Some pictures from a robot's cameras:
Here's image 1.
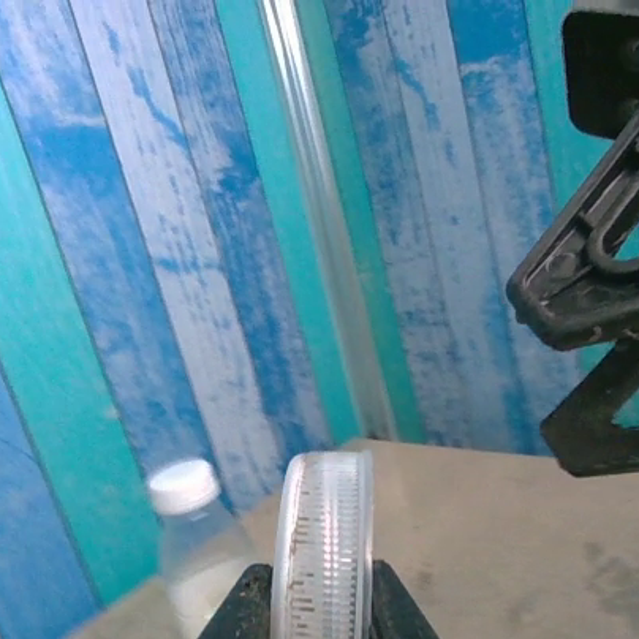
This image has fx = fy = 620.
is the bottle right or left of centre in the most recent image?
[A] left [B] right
A
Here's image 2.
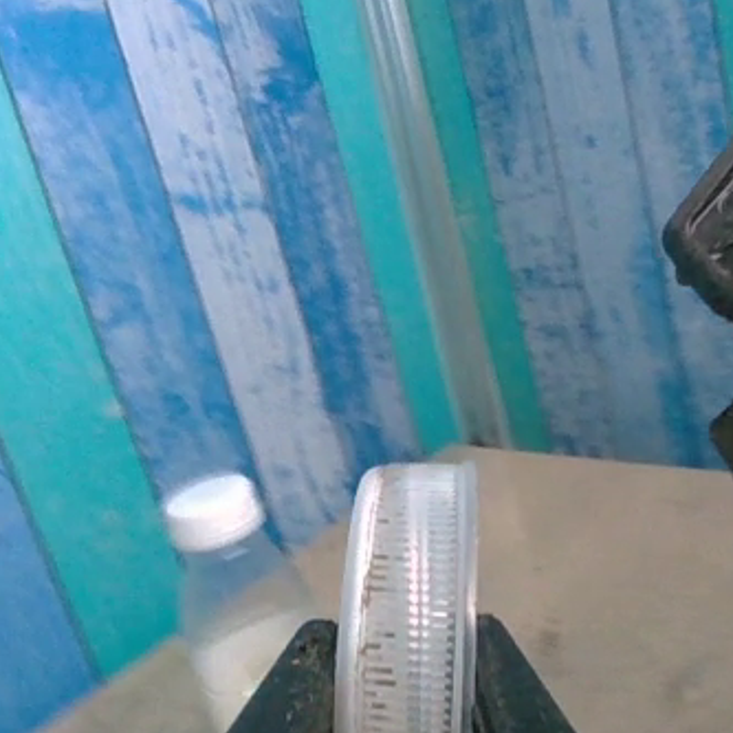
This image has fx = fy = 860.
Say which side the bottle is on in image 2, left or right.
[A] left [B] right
A
